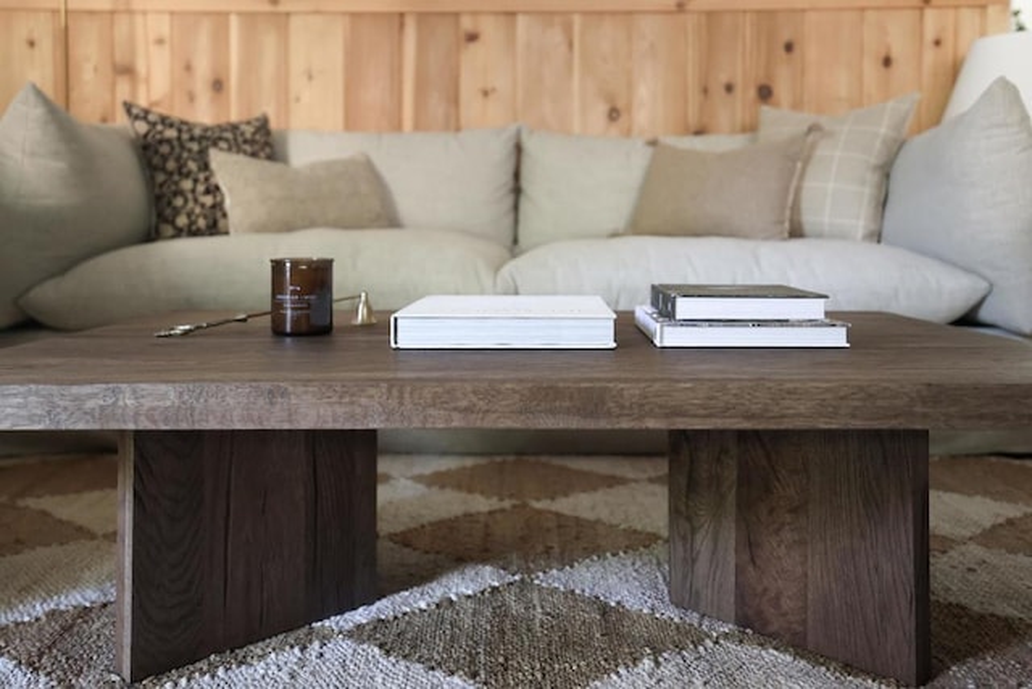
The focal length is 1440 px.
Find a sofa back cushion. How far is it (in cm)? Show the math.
Location: (429, 175)
Opposite edges: (274, 133), (513, 194)
Size in pixels = sqrt((513 - 274)^2 + (194 - 133)^2) = 247 px
Actual size: about 62.3 cm
Depth = focal length * actual size / size in pixels = 1440 * 62.3 / 247 = 363.2 cm
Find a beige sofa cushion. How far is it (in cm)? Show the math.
Location: (247, 271)
Opposite edges: (24, 296), (508, 252)
Size in pixels = sqrt((508 - 24)^2 + (296 - 252)^2) = 486 px
Actual size: about 100.8 cm
Depth = focal length * actual size / size in pixels = 1440 * 100.8 / 486 = 298.7 cm
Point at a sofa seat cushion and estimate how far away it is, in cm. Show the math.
Location: (749, 267)
Opposite edges: (511, 262), (986, 281)
Size in pixels = sqrt((986 - 511)^2 + (281 - 262)^2) = 475 px
Actual size: about 97.9 cm
Depth = focal length * actual size / size in pixels = 1440 * 97.9 / 475 = 296.8 cm
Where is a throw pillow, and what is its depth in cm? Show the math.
Location: (302, 194)
Opposite edges: (220, 187), (389, 200)
Size in pixels = sqrt((389 - 220)^2 + (200 - 187)^2) = 169 px
Actual size: about 39.9 cm
Depth = focal length * actual size / size in pixels = 1440 * 39.9 / 169 = 340.0 cm
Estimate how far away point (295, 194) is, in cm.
336.3
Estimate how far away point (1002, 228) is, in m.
2.945
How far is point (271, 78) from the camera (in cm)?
397.5
